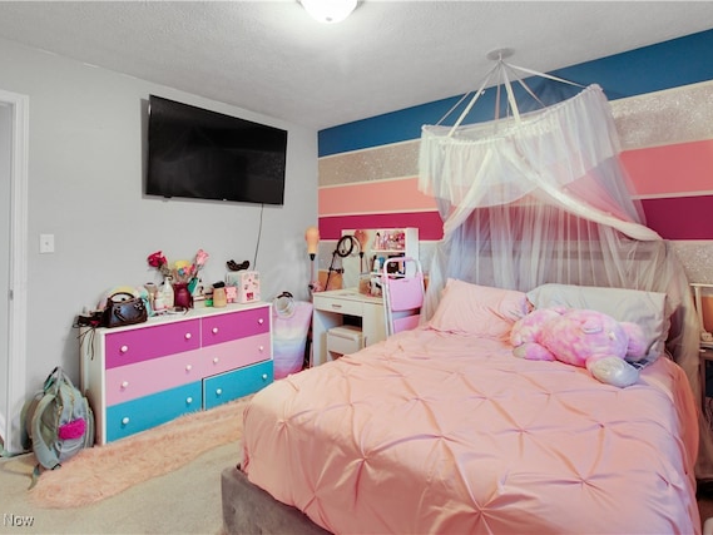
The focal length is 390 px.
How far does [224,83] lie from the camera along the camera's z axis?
299 centimetres

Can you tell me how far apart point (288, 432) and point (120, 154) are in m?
2.50

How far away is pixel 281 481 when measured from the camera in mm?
1451

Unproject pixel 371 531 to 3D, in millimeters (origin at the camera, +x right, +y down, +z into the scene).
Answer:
(47, 808, 1175)

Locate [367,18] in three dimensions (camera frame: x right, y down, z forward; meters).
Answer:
(0.06, -1.35, 2.08)

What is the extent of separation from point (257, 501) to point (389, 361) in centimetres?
86

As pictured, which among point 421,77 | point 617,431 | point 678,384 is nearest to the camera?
point 617,431

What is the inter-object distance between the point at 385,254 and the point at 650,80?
224 centimetres

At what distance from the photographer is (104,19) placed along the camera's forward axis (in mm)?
2140

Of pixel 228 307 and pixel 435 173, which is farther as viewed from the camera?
pixel 228 307

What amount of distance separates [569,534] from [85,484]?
2.34 metres

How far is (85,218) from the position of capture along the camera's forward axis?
2.71m

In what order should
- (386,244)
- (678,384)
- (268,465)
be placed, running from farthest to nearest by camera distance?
(386,244) → (678,384) → (268,465)

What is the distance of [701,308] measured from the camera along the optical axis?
2216 millimetres

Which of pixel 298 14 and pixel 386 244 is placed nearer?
pixel 298 14

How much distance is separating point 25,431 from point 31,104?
2056 millimetres

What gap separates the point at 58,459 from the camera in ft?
7.35

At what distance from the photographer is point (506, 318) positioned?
249 centimetres

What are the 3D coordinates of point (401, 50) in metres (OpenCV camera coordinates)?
(0.29, -1.37, 2.43)

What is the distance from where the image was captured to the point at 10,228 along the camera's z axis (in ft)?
8.05

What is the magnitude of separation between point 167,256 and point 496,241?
258 centimetres

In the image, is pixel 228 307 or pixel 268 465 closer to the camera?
pixel 268 465

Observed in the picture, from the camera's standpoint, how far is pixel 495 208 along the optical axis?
9.17ft
